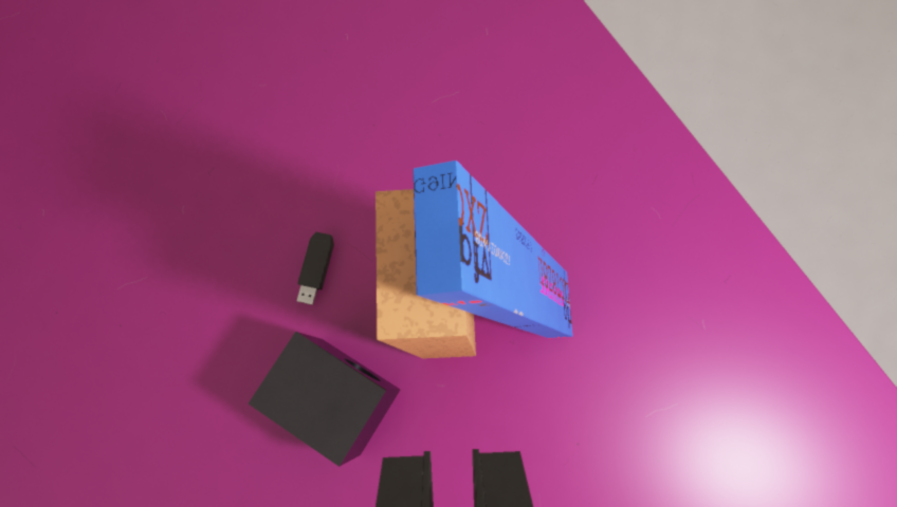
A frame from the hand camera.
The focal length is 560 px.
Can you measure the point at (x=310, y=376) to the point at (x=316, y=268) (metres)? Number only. 0.093
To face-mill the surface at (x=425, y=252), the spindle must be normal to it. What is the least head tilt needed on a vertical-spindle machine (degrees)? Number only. 17
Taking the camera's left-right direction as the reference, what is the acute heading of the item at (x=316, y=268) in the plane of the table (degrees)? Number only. 78
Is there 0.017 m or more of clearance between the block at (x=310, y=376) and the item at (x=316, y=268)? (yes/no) yes
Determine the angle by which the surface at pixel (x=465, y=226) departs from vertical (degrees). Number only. 18
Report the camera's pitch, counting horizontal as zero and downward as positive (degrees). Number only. 76
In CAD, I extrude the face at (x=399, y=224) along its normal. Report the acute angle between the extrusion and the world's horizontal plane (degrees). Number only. 90
